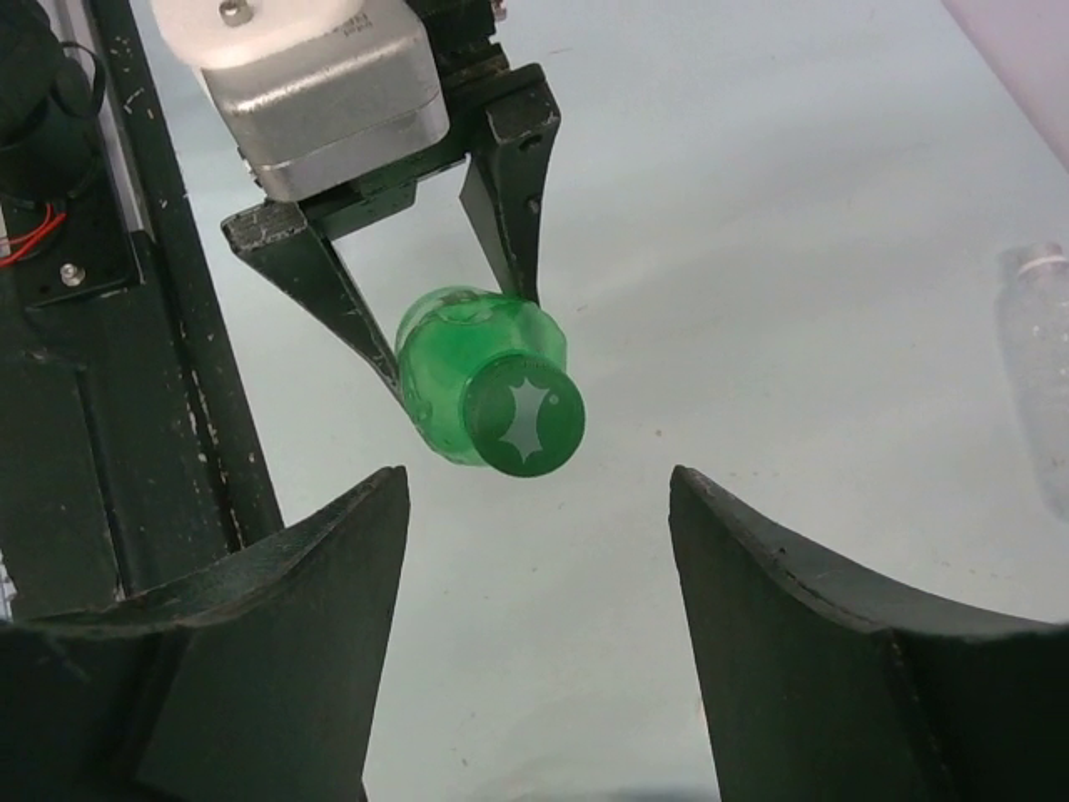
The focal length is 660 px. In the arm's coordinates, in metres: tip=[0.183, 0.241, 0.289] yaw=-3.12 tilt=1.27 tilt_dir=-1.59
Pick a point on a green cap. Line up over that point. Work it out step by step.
Green cap: at (525, 416)
Where the gripper would land: (488, 597)
Error right in the picture ≈ -0.003 m
Error up in the picture ≈ 0.017 m
Picture right, in the arm's axes = (cos(yaw), sin(yaw)) = (cos(-3.12), sin(-3.12)) = (-1.000, -0.022)
Picture up, in the arm's axes = (-sin(yaw), cos(yaw)) = (0.022, -1.000)
Move = error right × picture right + error up × picture up = -0.003 × (-1.000, -0.022) + 0.017 × (0.022, -1.000) = (0.003, -0.017) m
Target = tip + move = (0.183, 0.241) + (0.003, -0.017) = (0.186, 0.224) m
Length of the move = √(0.003² + (-0.017)²) = 0.017 m
Lined up before moving (within 0.02 m)? 0.017 < 0.02, so yes
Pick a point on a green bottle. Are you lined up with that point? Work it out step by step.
Green bottle: at (488, 391)
Where the gripper would land: (488, 597)
Error right in the picture ≈ -0.012 m
Error up in the picture ≈ 0.022 m
Picture right, in the arm's axes = (cos(yaw), sin(yaw)) = (cos(-3.12), sin(-3.12)) = (-1.000, -0.022)
Picture up, in the arm's axes = (-sin(yaw), cos(yaw)) = (0.022, -1.000)
Move = error right × picture right + error up × picture up = -0.012 × (-1.000, -0.022) + 0.022 × (0.022, -1.000) = (0.012, -0.022) m
Target = tip + move = (0.183, 0.241) + (0.012, -0.022) = (0.195, 0.219) m
Length of the move = √(0.012² + (-0.022)²) = 0.025 m
Lined up (within 0.02 m)? 0.025 ≥ 0.02, so no
